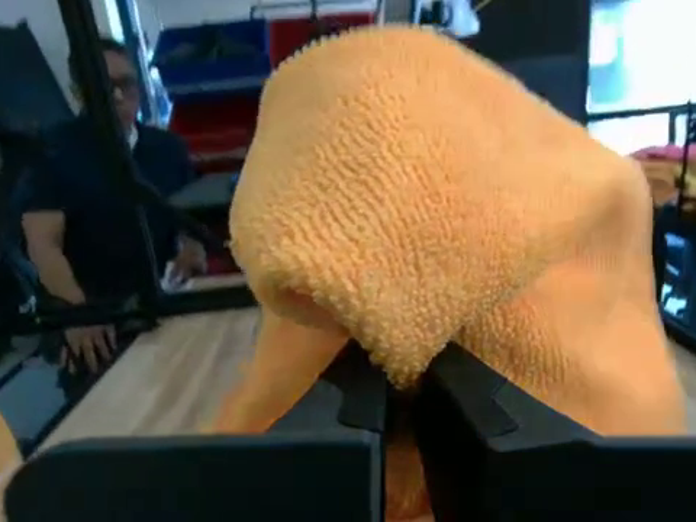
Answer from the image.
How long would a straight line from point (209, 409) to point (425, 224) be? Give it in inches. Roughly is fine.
20
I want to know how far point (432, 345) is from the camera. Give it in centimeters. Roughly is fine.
8
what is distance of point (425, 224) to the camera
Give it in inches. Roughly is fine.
3
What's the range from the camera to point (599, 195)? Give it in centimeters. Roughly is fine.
10
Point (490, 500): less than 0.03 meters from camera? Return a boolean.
False
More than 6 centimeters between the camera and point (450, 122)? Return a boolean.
True
